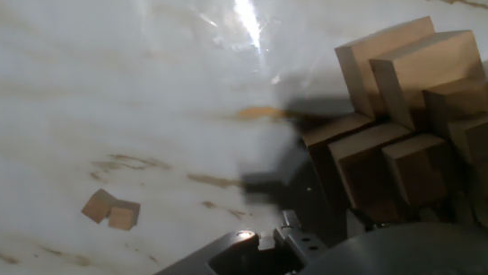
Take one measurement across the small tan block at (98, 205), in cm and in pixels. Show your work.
Physical size ≈ 2.1 cm
Edge pixels: (90, 199), (109, 212)
Size in pixels = √((109 - 90)² + (212 - 199)²) = 23 px
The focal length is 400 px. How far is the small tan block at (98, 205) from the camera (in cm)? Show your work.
Distance = focal length · physical size / size in pixels = 400 · 2.1 / 23 = 36.5 cm
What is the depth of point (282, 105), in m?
0.360
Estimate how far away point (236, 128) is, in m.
0.364
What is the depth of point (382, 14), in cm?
34.4
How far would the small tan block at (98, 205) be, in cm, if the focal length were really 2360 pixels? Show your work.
Distance = focal length · physical size / size in pixels = 2360 · 2.1 / 23 = 215.5 cm
